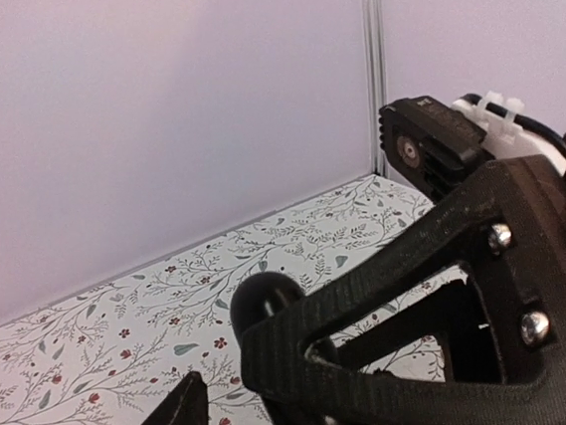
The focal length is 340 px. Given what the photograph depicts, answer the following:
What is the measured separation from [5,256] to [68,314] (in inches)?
5.79

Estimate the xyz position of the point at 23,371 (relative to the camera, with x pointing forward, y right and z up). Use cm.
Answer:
(34.1, -36.3, -22.0)

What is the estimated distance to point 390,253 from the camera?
2.83 inches

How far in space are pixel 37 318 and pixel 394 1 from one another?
0.903m

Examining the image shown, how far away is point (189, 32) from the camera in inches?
19.05

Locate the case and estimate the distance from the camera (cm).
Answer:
(264, 298), 9.3 cm

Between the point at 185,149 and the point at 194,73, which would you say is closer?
the point at 194,73

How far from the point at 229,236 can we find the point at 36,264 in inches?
13.75

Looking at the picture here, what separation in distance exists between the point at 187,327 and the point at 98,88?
14.68 inches

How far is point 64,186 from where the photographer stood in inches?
17.98

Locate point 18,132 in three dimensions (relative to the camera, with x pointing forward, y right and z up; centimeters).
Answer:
(39.1, -39.5, 11.9)

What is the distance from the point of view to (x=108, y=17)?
0.409m

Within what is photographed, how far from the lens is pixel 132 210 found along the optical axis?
0.533m

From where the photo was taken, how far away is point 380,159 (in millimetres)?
795

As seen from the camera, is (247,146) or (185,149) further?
(247,146)

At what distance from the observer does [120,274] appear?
1.773 ft

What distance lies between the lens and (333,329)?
7.1 cm

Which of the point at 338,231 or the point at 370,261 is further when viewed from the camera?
the point at 338,231
